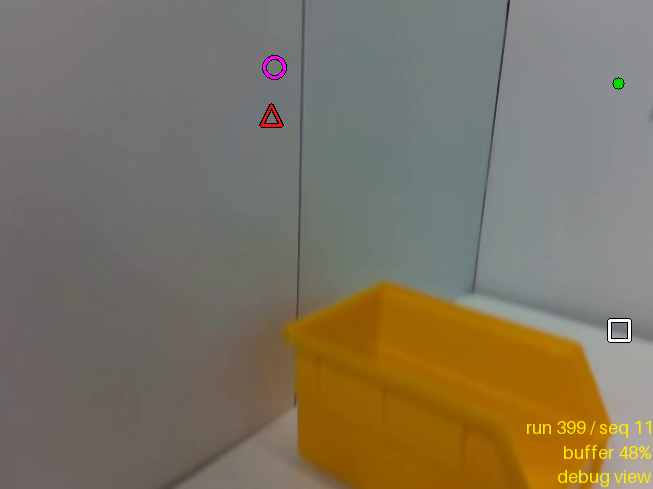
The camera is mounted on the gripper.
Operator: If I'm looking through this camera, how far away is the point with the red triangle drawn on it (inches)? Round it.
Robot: 19 inches
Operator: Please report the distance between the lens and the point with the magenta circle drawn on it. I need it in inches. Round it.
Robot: 19 inches
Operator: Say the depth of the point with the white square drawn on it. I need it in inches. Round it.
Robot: 31 inches
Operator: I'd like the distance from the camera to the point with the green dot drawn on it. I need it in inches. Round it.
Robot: 29 inches
